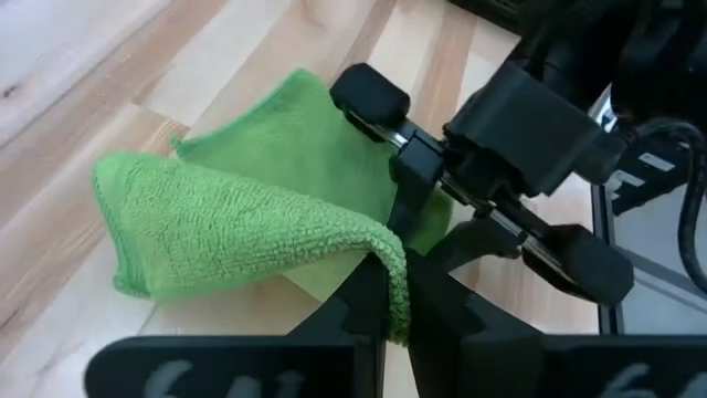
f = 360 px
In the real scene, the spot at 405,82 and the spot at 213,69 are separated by 167 mm, point to point.
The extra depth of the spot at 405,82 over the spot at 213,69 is 55 mm.
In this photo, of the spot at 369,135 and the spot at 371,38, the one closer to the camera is the spot at 369,135.
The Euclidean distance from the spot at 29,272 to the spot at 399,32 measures 351 mm.
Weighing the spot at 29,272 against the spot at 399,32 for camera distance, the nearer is the spot at 29,272.
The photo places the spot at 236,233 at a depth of 121 mm.
